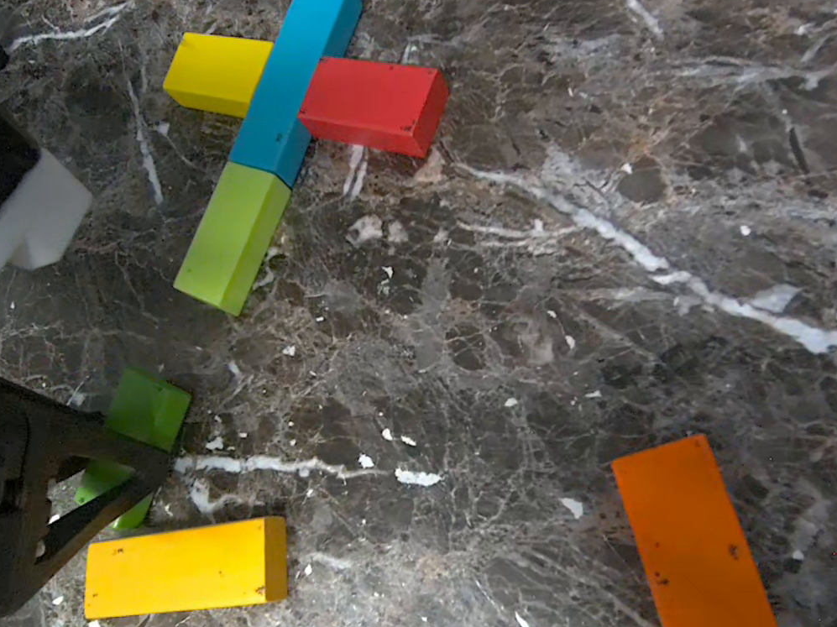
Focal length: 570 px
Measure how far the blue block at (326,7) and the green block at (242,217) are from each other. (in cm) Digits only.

9.8

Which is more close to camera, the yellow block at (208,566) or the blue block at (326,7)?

yellow block

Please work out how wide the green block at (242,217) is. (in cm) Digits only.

3.3

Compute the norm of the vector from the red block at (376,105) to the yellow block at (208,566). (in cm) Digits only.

18.8

